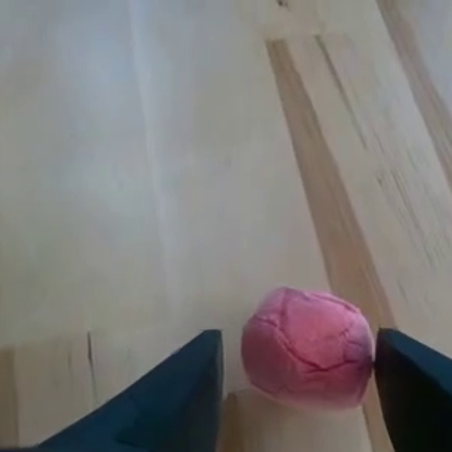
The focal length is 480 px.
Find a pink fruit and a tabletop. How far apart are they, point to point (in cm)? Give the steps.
Pink fruit: pixel (307, 347), depth ≈ 10.3 cm
Tabletop: pixel (148, 177), depth ≈ 14.5 cm
Offset in the image plane ≈ 6.2 cm
Depth offset = 14.5 - 10.3 = 4.2 cm
Distance = √(offset in the image plane² + depth offset²) = √(6.2² + 4.2²) = 7.5 cm
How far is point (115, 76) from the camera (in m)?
0.158
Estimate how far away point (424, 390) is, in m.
0.080
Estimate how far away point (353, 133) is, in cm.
15.4
